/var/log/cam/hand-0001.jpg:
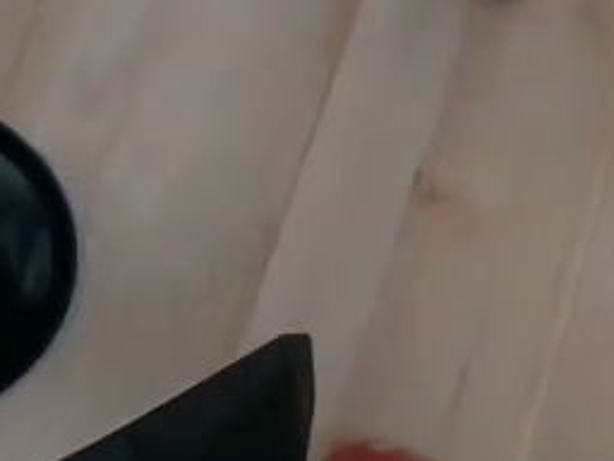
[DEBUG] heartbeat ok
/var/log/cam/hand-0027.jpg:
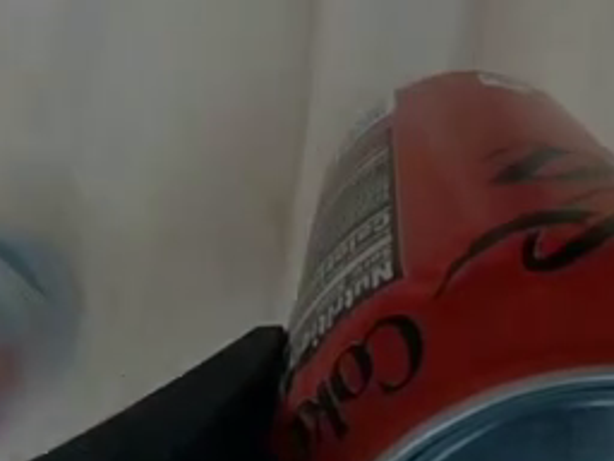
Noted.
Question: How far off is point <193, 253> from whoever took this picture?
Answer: Approx. 26.4 centimetres

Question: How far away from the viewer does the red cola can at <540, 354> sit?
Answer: Approx. 6.8 centimetres

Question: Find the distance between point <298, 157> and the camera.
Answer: Approx. 26.0 centimetres

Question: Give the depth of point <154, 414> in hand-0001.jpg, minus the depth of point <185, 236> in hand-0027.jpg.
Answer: -18.3 centimetres

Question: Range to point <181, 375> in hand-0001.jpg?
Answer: Approx. 30.0 centimetres

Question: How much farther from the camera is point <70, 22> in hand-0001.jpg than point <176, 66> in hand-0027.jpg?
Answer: 4.0 centimetres

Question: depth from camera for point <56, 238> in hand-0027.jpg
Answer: Approx. 26.3 centimetres

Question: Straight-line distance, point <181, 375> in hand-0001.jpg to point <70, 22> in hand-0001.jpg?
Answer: Approx. 13.1 centimetres

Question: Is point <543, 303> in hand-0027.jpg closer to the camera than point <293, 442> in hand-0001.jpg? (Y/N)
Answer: Y

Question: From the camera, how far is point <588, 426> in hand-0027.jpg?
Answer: Approx. 6.8 centimetres

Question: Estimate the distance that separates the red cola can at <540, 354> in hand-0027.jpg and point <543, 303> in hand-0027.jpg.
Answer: Approx. 0.5 centimetres

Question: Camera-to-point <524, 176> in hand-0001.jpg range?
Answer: Approx. 34.4 centimetres

